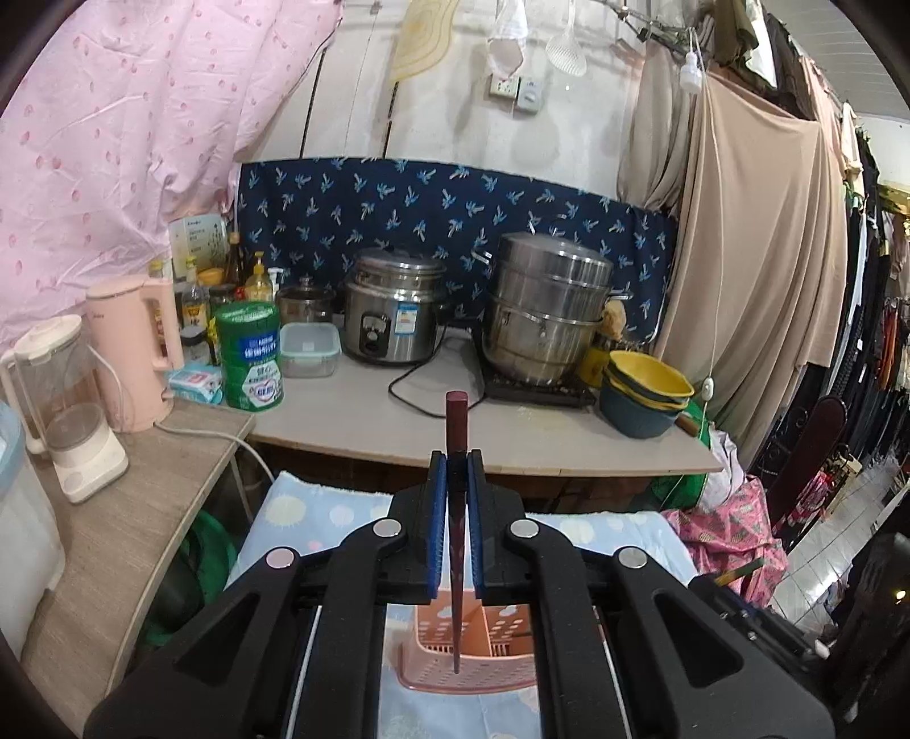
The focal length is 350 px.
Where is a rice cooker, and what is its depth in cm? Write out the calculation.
Location: (393, 311)
Edges: (344, 302), (438, 312)
Span in the image = sqrt((438 - 344)^2 + (312 - 302)^2) = 95 px
Actual span: about 22.5 cm
Depth = focal length * actual span / span in the image = 350 * 22.5 / 95 = 82.9 cm
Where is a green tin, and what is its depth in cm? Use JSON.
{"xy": [250, 357], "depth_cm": 52.8}
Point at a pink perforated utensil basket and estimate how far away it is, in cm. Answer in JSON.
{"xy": [489, 665], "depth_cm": 19.5}
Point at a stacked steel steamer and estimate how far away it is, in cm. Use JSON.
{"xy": [545, 311], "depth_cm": 70.2}
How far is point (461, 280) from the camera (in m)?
1.046
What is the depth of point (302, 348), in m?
0.708
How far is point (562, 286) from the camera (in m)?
0.674
